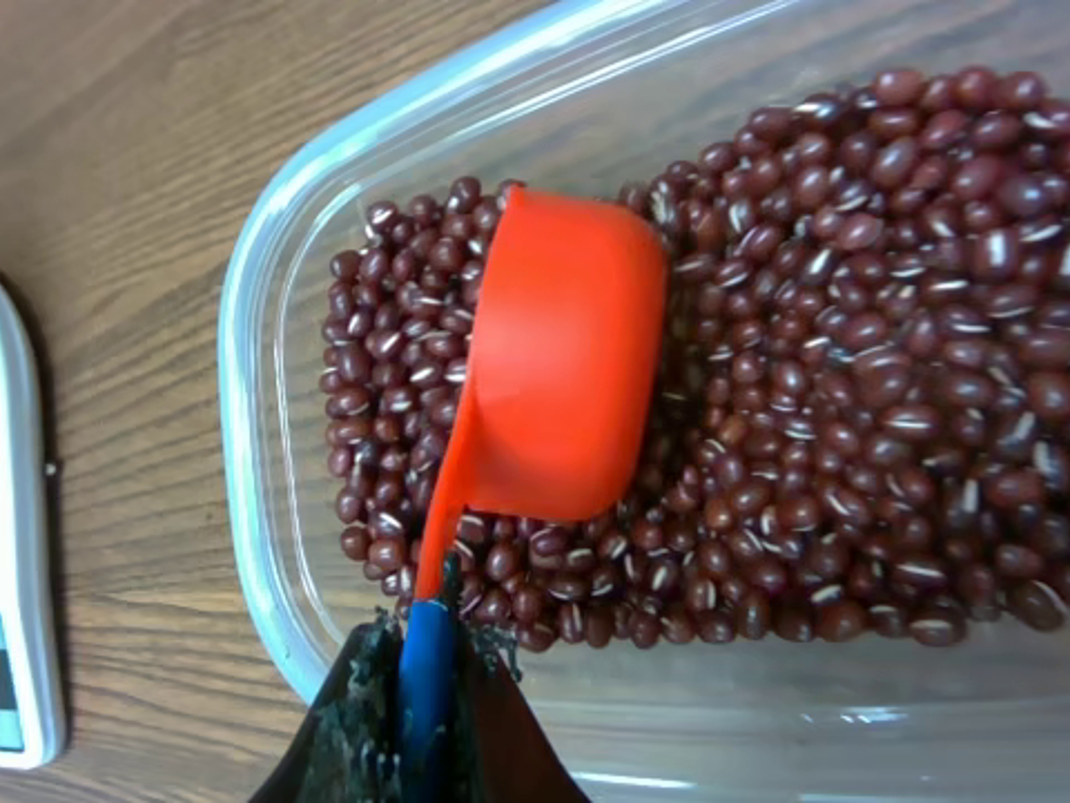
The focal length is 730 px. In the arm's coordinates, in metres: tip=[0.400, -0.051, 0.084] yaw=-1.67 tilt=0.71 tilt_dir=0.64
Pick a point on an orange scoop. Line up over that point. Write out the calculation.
Orange scoop: pixel (545, 444)
Spot straight below the gripper: (577, 598)
Offset right in the picture ≈ 0.005 m, after correcting for the viewing angle (in raw pixels, the point is left of the landing spot)
Offset up in the picture ≈ 0.029 m
Picture right, in the arm's axes = (cos(yaw), sin(yaw)) = (cos(-1.67), sin(-1.67)) = (-0.099, -0.995)
Picture up, in the arm's axes = (-sin(yaw), cos(yaw)) = (0.995, -0.099)
Move = offset right · picture right + offset up · picture up = 0.005 · (-0.099, -0.995) + 0.029 · (0.995, -0.099) = (0.028, -0.008) m
Target = tip + move = (0.400, -0.051) + (0.028, -0.008) = (0.428, -0.059) m
Length of the move = √(0.028² + (-0.008)²) = 0.029 m
Lined up before the move (within 0.02 m)? 0.029 ≥ 0.02, so no
